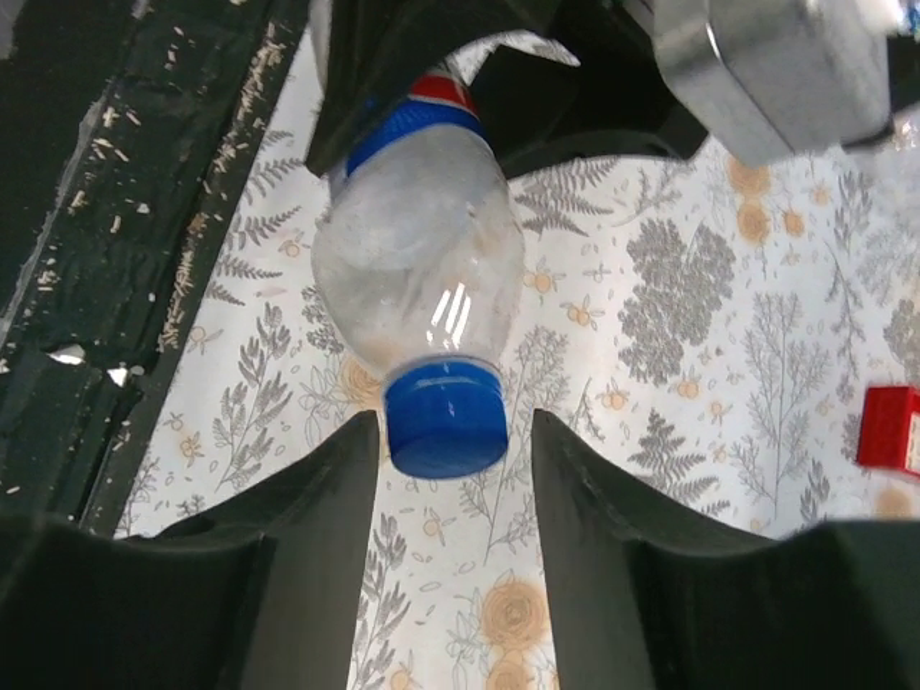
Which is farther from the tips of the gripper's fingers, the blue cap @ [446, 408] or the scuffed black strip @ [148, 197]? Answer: The scuffed black strip.
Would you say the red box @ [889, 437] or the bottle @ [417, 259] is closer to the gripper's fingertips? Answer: The bottle.
